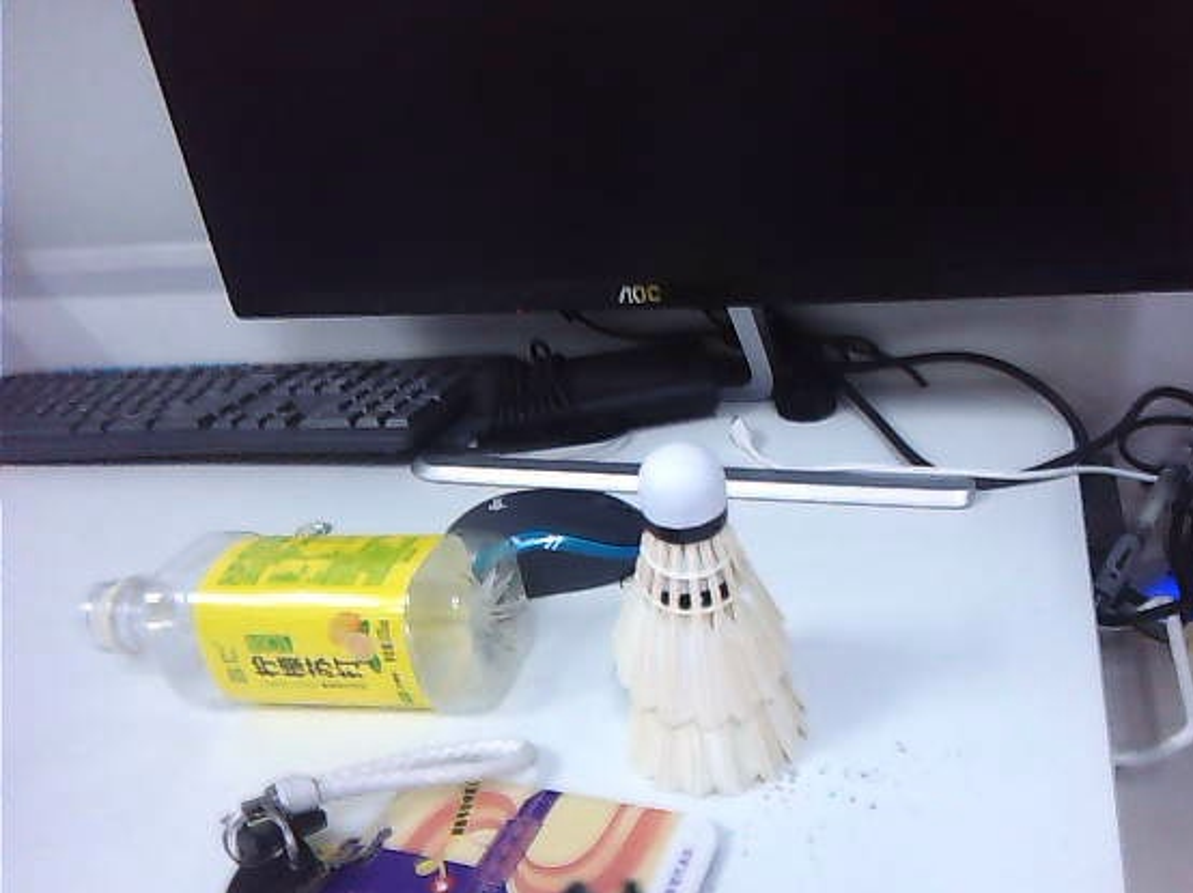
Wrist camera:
Q1. Guess the length of the bottle at (317, 618). [inches]
A1. approximately 6.9 inches

Q2. With the gripper opened to 5 inches, will the bottle at (317, 618) fit between the fingers?
A2. yes

Q3. What is the direct line distance between the bottle at (317, 618) and the black keyboard at (285, 409), in inches?
A3. approximately 12.1 inches

